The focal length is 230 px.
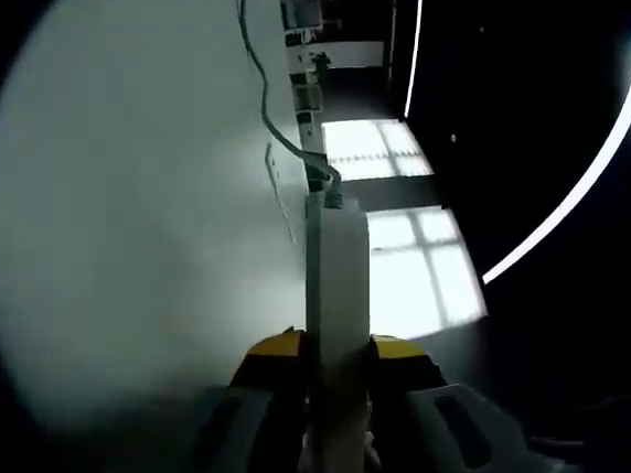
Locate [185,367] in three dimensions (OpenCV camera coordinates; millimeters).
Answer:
(-82, 81, 110)

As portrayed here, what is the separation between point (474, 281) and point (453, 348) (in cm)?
94.6

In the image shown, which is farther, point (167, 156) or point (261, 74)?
point (261, 74)

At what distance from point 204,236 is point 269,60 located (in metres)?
0.446

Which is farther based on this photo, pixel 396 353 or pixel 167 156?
pixel 167 156

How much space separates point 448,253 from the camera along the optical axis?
9.074 feet

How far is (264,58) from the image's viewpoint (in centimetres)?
34.6

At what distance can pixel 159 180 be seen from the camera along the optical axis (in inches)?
4.36

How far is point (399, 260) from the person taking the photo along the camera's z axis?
2.827 m

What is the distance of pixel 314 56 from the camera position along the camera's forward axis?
2672 mm

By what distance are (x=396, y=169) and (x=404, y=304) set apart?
7.254 ft

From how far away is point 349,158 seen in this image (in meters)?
3.783

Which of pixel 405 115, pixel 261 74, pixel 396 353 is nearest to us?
pixel 396 353

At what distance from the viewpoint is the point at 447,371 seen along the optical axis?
2069 millimetres

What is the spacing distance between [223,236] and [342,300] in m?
0.140

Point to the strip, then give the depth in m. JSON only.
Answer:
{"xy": [338, 282], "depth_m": 0.105}

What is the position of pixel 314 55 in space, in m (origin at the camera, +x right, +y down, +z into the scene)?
(-0.065, -2.662, 2.667)

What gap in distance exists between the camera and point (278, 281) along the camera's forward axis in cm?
40.0
